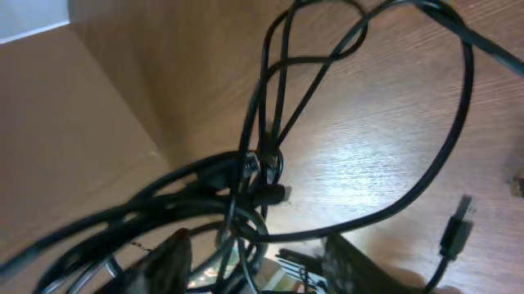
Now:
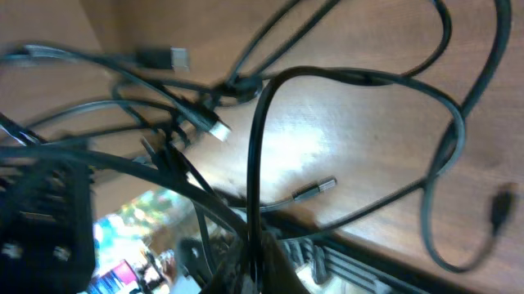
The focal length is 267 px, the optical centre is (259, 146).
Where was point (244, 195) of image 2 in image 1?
[322, 257]
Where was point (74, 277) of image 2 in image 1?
moved
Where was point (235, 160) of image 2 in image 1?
[302, 220]
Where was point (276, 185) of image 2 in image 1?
[362, 245]
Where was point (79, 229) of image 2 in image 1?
moved
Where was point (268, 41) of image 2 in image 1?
[319, 90]
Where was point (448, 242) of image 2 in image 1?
out of view
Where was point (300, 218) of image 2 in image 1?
[405, 282]
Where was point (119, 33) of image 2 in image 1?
[157, 113]
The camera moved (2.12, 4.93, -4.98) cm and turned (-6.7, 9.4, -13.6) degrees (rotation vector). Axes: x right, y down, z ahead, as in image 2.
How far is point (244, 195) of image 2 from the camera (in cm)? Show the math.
Same point in image 1: (322, 257)
Lens distortion: small
With the camera's turn undone = (322, 257) rotated by (6.7, -9.4, 13.6) degrees = (253, 226)
Parallax in y = 226 − 195 = 31 px
Pixels from centre = 226 − 146 = 80 px
Depth = (focal length × move down − pixels from centre × move ahead) ÷ parallax = (267 × 4.93 − 80 × (-4.98)) ÷ 31 = (1316.31 − (-398.4)) ÷ 31 = 1714.71 ÷ 31 = 55.3 cm
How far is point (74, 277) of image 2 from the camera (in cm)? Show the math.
Same point in image 1: it moved, so can't triangulate
Depth by eye ≈ 14.1 cm
